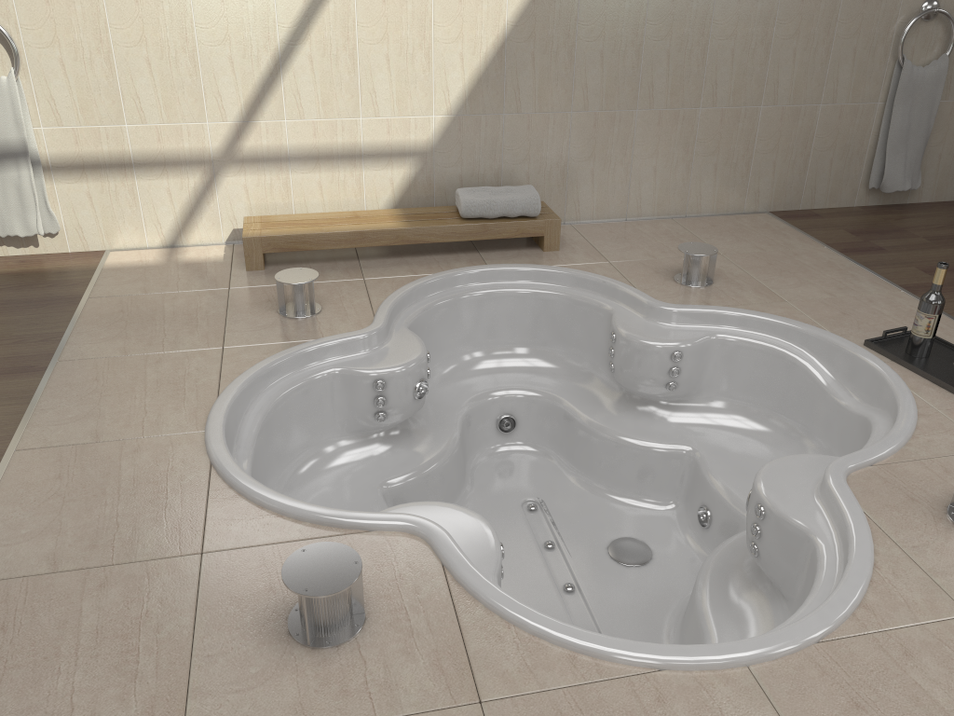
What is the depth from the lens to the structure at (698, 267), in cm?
317.9
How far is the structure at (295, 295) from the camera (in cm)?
287.6
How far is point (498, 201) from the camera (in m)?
3.410
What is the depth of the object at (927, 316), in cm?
258.6
